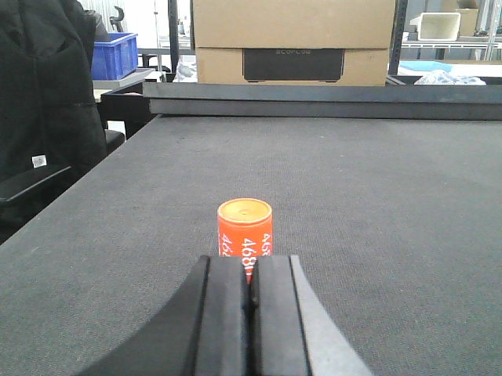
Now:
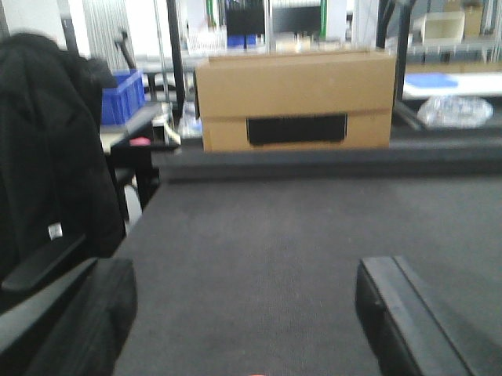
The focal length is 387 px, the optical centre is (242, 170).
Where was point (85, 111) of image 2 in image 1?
[77, 41]
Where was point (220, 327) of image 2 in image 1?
[206, 205]
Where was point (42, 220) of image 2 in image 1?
[27, 149]
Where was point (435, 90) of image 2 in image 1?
[429, 72]
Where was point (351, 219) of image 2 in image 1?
[344, 143]
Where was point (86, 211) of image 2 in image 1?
[72, 144]
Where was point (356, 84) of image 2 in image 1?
[355, 19]
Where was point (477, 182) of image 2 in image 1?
[470, 123]
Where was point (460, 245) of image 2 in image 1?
[454, 161]
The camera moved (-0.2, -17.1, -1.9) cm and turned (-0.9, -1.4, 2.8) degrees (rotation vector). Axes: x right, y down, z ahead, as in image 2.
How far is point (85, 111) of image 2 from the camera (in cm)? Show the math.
In image 1: (77, 41)
Lens distortion: small
Without the rotation = (77, 41) rotated by (0.9, 1.4, -2.8) degrees = (81, 44)
Disparity in y = 44 − 111 = -67 px
Pixels from centre = 44 − 170 = -126 px
Depth = (focal length × move down − pixels from centre × move ahead) ÷ disparity = (387 × (-17.1) − (-126) × (-1.9)) ÷ (-67) = (-6617.7 − 239.4) ÷ (-67) = -6857.1 ÷ (-67) = 102.3 cm
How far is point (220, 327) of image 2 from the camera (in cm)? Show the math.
In image 1: (206, 205)
Lens distortion: small
Without the rotation = (206, 205) rotated by (0.9, 1.4, -2.8) degrees = (217, 200)
Disparity in y = 200 − 327 = -127 px
Pixels from centre = 200 − 170 = 30 px
Depth = (focal length × move down − pixels from centre × move ahead) ÷ disparity = (387 × (-17.1) − 30 × (-1.9)) ÷ (-127) = (-6617.7 − (-57)) ÷ (-127) = -6560.7 ÷ (-127) = 51.7 cm
